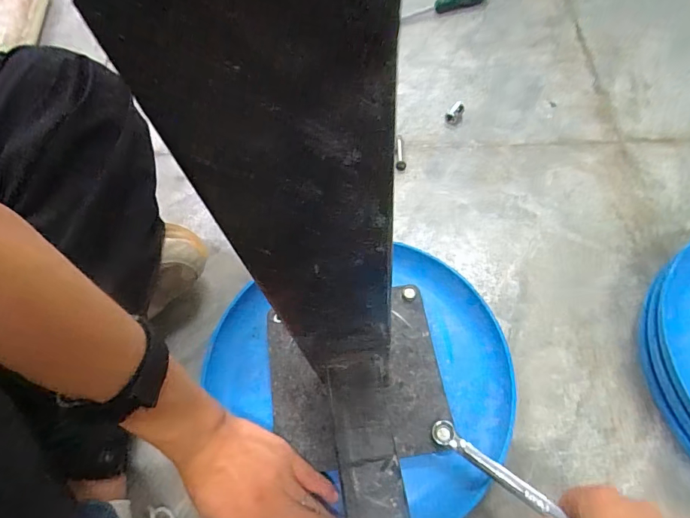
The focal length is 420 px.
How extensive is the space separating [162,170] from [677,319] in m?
0.630

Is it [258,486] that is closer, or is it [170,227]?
[258,486]

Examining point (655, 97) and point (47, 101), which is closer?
point (47, 101)

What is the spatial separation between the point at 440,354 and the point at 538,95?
0.423 meters

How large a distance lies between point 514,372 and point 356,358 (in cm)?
19.1

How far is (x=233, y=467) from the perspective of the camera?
0.341 metres

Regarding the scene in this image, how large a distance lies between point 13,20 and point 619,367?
3.910 feet

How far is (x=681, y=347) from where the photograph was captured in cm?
38.5

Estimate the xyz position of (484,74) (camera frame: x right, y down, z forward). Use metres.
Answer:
(0.216, -0.287, 0.651)

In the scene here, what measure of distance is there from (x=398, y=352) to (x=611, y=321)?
23.0cm

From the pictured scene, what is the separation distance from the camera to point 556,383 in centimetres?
41.3

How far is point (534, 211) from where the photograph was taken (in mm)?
517

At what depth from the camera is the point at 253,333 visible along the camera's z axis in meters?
0.453

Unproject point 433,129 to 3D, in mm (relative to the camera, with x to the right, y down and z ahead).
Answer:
(127, -185, 599)

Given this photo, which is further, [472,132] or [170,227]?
[472,132]

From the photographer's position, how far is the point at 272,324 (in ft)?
1.440

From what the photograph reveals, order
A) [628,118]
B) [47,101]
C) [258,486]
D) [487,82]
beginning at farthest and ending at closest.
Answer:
1. [487,82]
2. [628,118]
3. [47,101]
4. [258,486]

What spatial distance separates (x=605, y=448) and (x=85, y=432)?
0.452 m

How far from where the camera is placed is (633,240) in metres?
0.487

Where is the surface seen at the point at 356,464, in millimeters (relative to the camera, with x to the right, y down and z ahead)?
(7, 133, 271)

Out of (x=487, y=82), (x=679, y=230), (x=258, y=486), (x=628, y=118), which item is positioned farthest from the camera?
(x=487, y=82)

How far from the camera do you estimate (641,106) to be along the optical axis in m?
0.589

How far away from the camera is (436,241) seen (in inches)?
19.92
